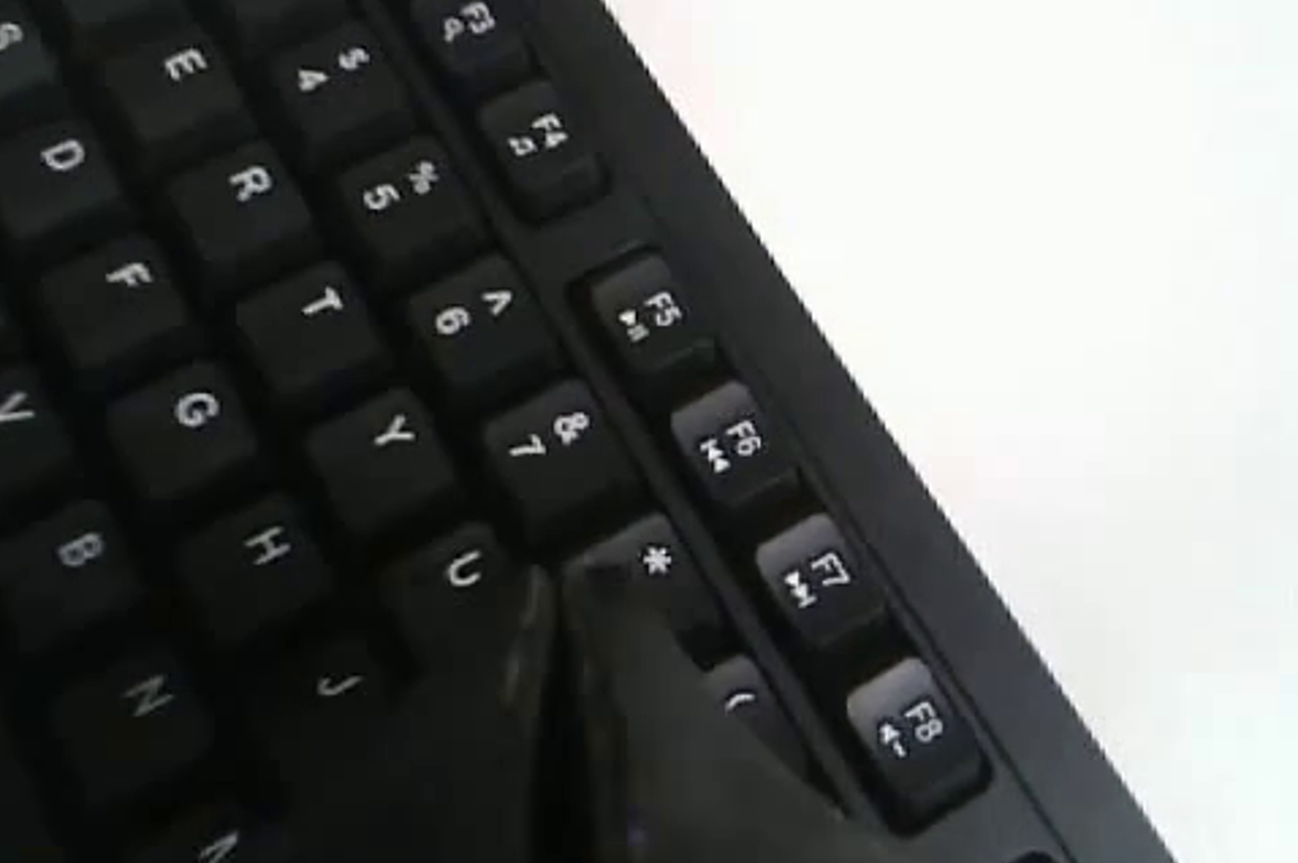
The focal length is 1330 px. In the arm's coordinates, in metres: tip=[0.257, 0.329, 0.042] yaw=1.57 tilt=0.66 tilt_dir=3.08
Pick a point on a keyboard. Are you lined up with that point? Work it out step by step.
Keyboard: at (205, 256)
Going straight down, the gripper lands at: (530, 742)
Error right in the picture ≈ -0.041 m
Error up in the picture ≈ 0.057 m
Picture right, in the arm's axes = (cos(yaw), sin(yaw)) = (cos(1.57), sin(1.57)) = (0.001, 1.000)
Picture up, in the arm's axes = (-sin(yaw), cos(yaw)) = (-1.000, 0.001)
Move = error right × picture right + error up × picture up = -0.041 × (0.001, 1.000) + 0.057 × (-1.000, 0.001) = (-0.057, -0.041) m
New position = tip + move = (0.257, 0.329) + (-0.057, -0.041) = (0.200, 0.288) m
Distance to move = √((-0.057)² + (-0.041)²) = 0.070 m
Lined up (within 0.02 m)? 0.070 ≥ 0.02, so no
